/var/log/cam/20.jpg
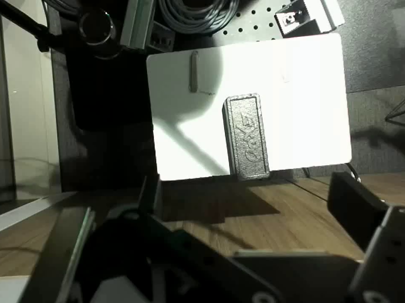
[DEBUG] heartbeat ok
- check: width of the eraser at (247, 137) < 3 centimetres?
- No
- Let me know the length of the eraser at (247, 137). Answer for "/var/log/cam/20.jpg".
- 12.8 centimetres
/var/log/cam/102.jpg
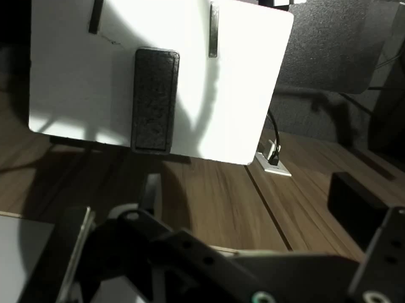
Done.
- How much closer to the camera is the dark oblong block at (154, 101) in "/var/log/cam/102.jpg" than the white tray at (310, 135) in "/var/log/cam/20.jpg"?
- 9.4 centimetres
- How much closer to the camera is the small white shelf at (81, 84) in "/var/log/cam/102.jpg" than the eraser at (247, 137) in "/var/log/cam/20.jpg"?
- 8.1 centimetres
